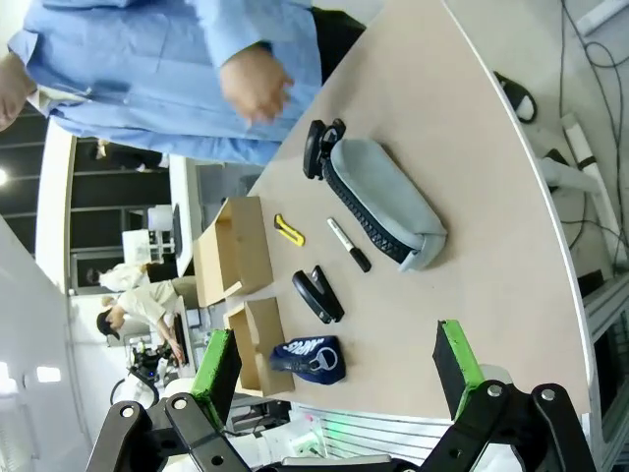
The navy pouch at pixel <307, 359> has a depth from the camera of 24.7 in.
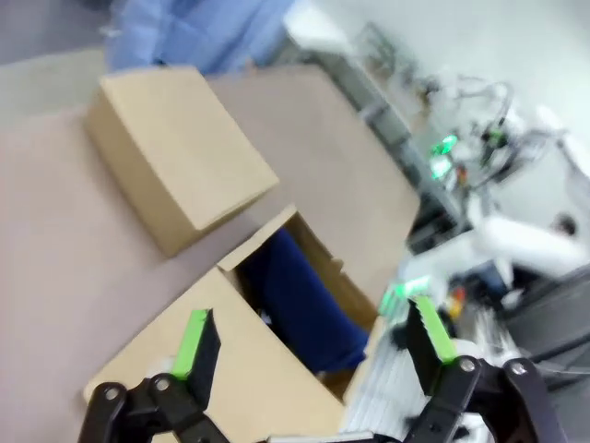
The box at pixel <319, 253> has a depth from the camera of 20.7 in.
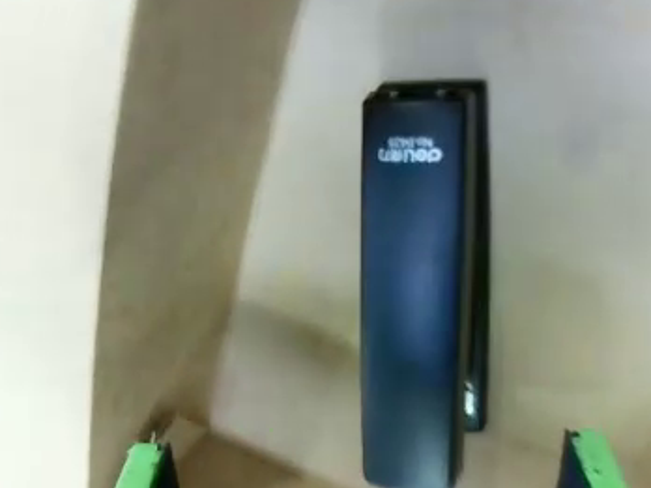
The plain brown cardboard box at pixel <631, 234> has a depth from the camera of 7.7 in.
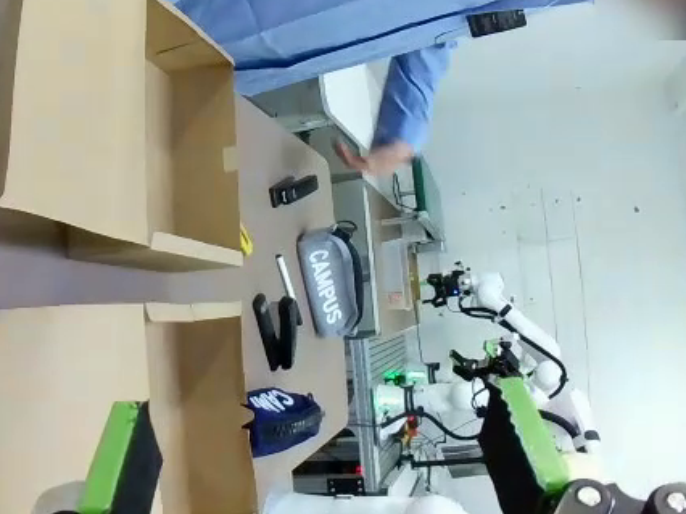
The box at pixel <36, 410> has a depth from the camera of 12.7 in.
